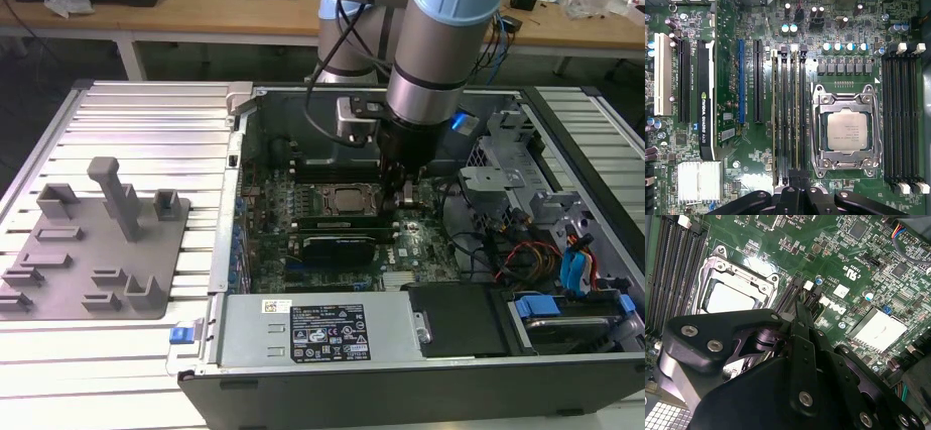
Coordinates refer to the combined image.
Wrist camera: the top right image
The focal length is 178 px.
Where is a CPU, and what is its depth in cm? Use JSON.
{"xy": [847, 131], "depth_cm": 19.1}
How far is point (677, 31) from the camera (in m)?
0.195
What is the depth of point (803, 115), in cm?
19.6
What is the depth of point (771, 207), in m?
0.100
